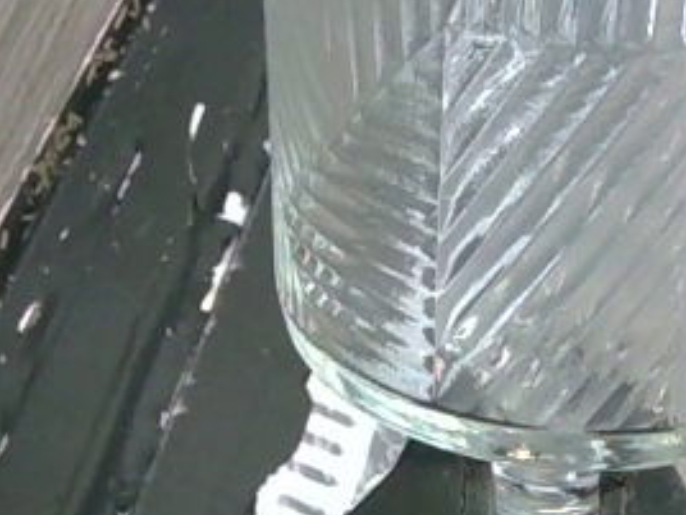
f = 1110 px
range to the spot at [574, 216]: 9.3 cm
the spot at [55, 439] distance to camera: 35.3 cm
the spot at [515, 149] observed depth: 9.2 cm
the spot at [93, 208] compared to the spot at [615, 49], nearer: the spot at [615, 49]
viewer distance to the spot at [464, 85]: 9.1 cm
distance camera to the spot at [323, 170]: 10.2 cm
3D dist the spot at [464, 85] to the spot at [93, 208]: 30.3 cm
